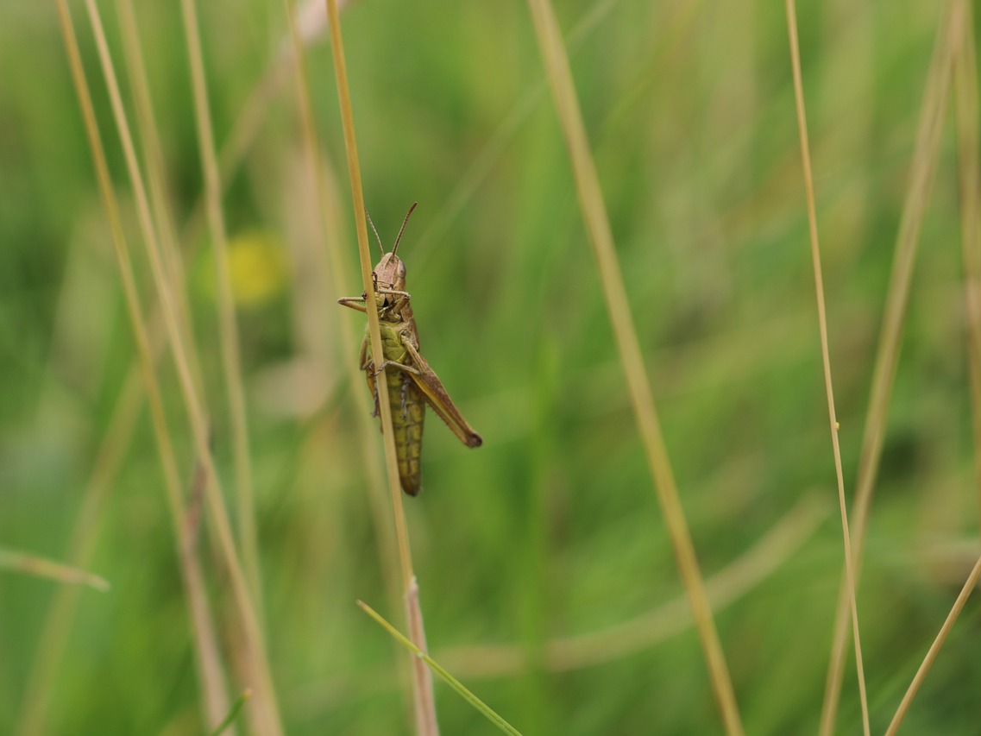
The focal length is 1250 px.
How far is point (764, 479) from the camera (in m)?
0.148
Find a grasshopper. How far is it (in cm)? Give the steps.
Pixel: (405, 364)
Opposite edges: (367, 213), (418, 492)
Apparent span = sqrt((418 - 367)^2 + (492 - 213)^2) = 284 px
True span: about 2.7 cm
Distance from the camera = focal length * true span / apparent span = 1250 * 2.7 / 284 = 11.9 cm
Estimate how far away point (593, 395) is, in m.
0.162
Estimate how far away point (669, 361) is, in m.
0.169
